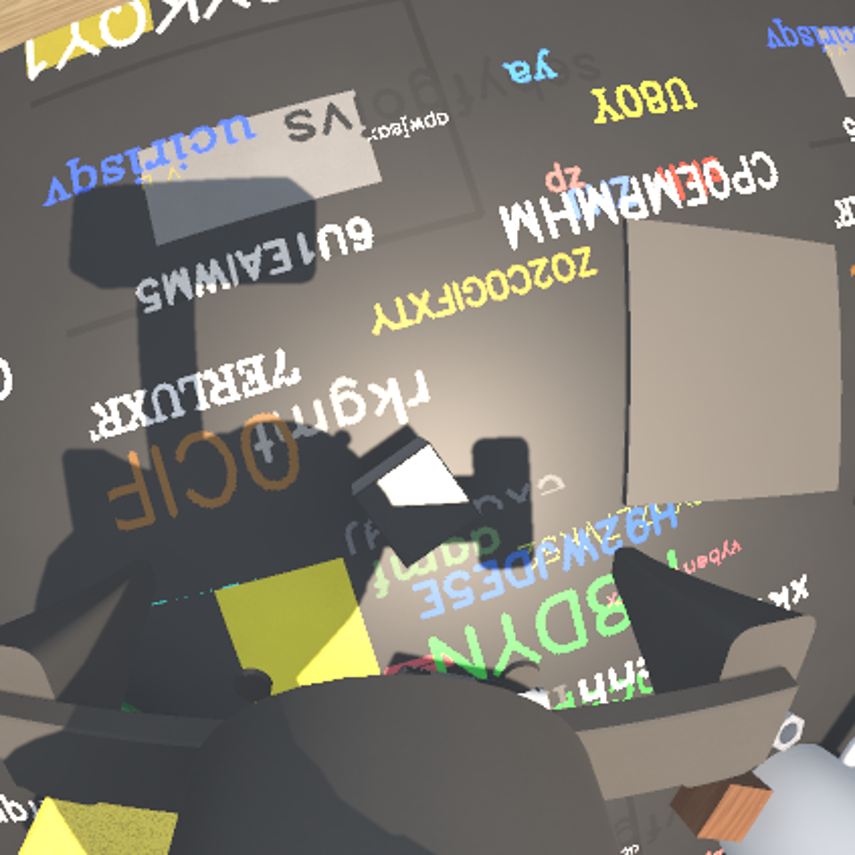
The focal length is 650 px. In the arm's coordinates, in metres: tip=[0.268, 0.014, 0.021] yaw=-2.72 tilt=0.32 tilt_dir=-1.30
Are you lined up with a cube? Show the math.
Cube: at (415, 502)
Where the gripper would land: (370, 514)
Gap right in the image ~ 0.012 m
Gap up in the image ~ 0.008 m
Image right, in the arm's axes = (cos(yaw), sin(yaw)) = (cos(-2.72), sin(-2.72)) = (-0.912, -0.409)
Image up, in the arm's axes = (-sin(yaw), cos(yaw)) = (0.409, -0.912)
Move = gap right * image right + gap up * image up = 0.012 * (-0.912, -0.409) + 0.008 * (0.409, -0.912) = (-0.008, -0.012) m
Goal = tip + move = (0.268, 0.014) + (-0.008, -0.012) = (0.260, 0.002) m
Length of the move = sqrt((-0.008)**2 + (-0.012)**2) = 0.014 m
Lined up (within 0.02 m)? 0.014 < 0.02, so yes
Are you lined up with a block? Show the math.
Block: at (722, 807)
Where the gripper would land: (370, 514)
Gap right in the image ~ 0.130 m
Gap up in the image ~ -0.127 m
Image right, in the arm's axes = (cos(yaw), sin(yaw)) = (cos(-2.72), sin(-2.72)) = (-0.912, -0.409)
Image up, in the arm's axes = (-sin(yaw), cos(yaw)) = (0.409, -0.912)
Move = gap right * image right + gap up * image up = 0.130 * (-0.912, -0.409) + (-0.127) * (0.409, -0.912) = (-0.171, 0.063) m
Goal = tip + move = (0.268, 0.014) + (-0.171, 0.063) = (0.097, 0.077) m
Length of the move = sqrt((-0.171)**2 + 0.063**2) = 0.182 m
Lined up (within 0.02 m)? 0.182 >= 0.02, so no
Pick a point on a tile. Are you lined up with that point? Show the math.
Tile: at (728, 364)
Where the gripper would land: (370, 514)
Gap right in the image ~ 0.133 m
Gap up in the image ~ 0.045 m
Image right, in the arm's axes = (cos(yaw), sin(yaw)) = (cos(-2.72), sin(-2.72)) = (-0.912, -0.409)
Image up, in the arm's axes = (-sin(yaw), cos(yaw)) = (0.409, -0.912)
Move = gap right * image right + gap up * image up = 0.133 * (-0.912, -0.409) + 0.045 * (0.409, -0.912) = (-0.103, -0.095) m
Goal = tip + move = (0.268, 0.014) + (-0.103, -0.095) = (0.165, -0.081) m
Length of the move = sqrt((-0.103)**2 + (-0.095)**2) = 0.140 m
Lined up (within 0.02 m)? 0.140 >= 0.02, so no
